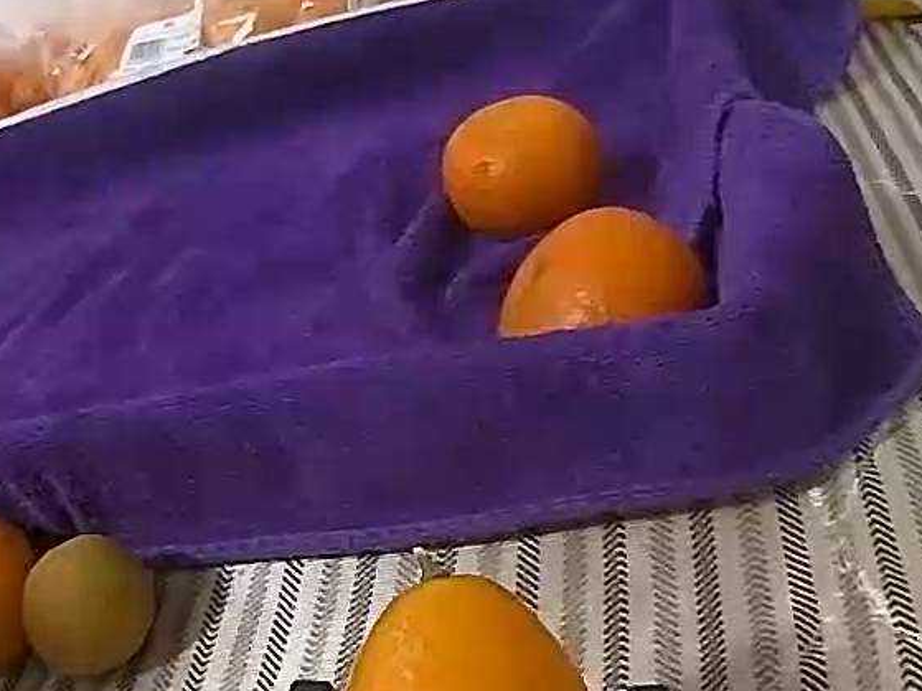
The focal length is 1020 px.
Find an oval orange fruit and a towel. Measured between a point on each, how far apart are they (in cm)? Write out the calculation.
Oval orange fruit: at (526, 164), depth ≈ 23.5 cm
Towel: at (188, 312), depth ≈ 27.3 cm
Offset in the image plane ≈ 9.7 cm
Depth offset = 27.3 - 23.5 = 3.8 cm
Distance = √(offset in the image plane² + depth offset²) = √(9.7² + 3.8²) = 10.4 cm
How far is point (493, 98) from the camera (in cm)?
31.1
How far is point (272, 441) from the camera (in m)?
0.182
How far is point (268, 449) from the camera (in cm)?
18.3
